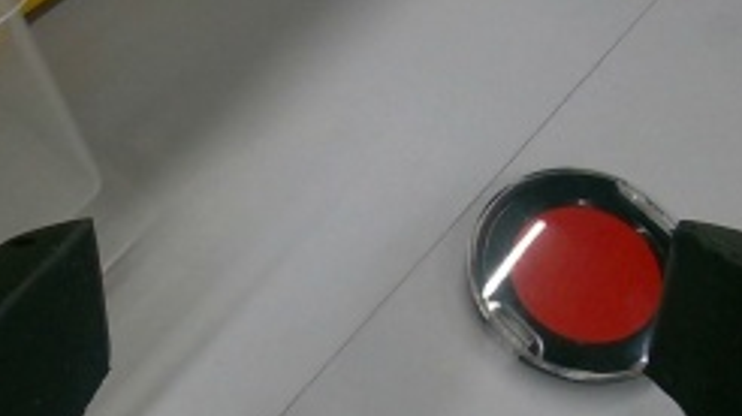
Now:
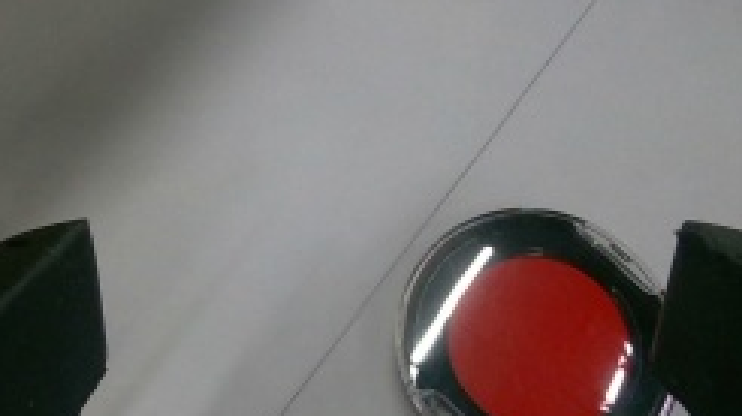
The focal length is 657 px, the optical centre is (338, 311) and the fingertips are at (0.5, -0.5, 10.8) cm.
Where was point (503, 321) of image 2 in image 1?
[555, 254]
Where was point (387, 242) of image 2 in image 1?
[460, 193]
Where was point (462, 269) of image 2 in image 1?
[522, 214]
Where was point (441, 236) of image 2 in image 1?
[505, 187]
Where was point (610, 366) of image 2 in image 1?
[644, 291]
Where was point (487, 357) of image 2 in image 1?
[542, 280]
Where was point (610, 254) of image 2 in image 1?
[645, 208]
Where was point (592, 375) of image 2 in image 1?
[629, 297]
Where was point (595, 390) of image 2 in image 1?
[631, 310]
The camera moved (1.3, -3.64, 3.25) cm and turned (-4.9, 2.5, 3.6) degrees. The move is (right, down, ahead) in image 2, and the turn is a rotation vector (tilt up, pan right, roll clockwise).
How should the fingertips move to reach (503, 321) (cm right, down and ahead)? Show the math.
In image 1: (555, 254)
Lens distortion: small
Corrected for the turn = (555, 254) rotated by (4.9, -2.5, -3.6) degrees = (520, 185)
Parallax in y = 185 - 321 = -136 px
Pixels from centre = 185 - 311 = -126 px
Depth = (focal length · move down - pixels from centre · move ahead) / parallax = (657 · (-3.64) - (-126) · 3.25) / (-136) = (-2391.48 - (-409.5)) / (-136) = -1981.98 / (-136) = 14.6 cm
Right of the camera = (x - centre x) · depth / focal length = (503 - 338) · 14.6 / 657 = 3.7 cm
Down from the camera = (y - centre y) · depth / focal length = (321 - 311) · 14.6 / 657 = 0.2 cm
From the fingertips = (right, down, depth) - fingertips = (3.7, 0.2, 14.6) - (0.5, -0.5, 10.8) = (3.2, 0.7, 3.8) cm
Between the fingers? no
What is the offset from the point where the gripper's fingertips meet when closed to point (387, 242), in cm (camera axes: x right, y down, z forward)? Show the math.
In image 1: (460, 193)
Lens distortion: small
Corrected for the turn = (460, 193) rotated by (4.9, -2.5, -3.6) degrees = (423, 128)
Parallax in y = 128 - 242 = -114 px
Pixels from centre = 128 - 311 = -183 px
Depth = (focal length · move down - pixels from centre · move ahead) / parallax = (657 · (-3.64) - (-183) · 3.25) / (-114) = (-2391.48 - (-594.75)) / (-114) = -1796.73 / (-114) = 15.8 cm
Right of the camera = (x - centre x) · depth / focal length = (387 - 338) · 15.8 / 657 = 1.2 cm
Down from the camera = (y - centre y) · depth / focal length = (242 - 311) · 15.8 / 657 = -1.7 cm
From the fingertips = (right, down, depth) - fingertips = (1.2, -1.7, 15.8) - (0.5, -0.5, 10.8) = (0.7, -1.2, 5.0) cm
Between the fingers? no
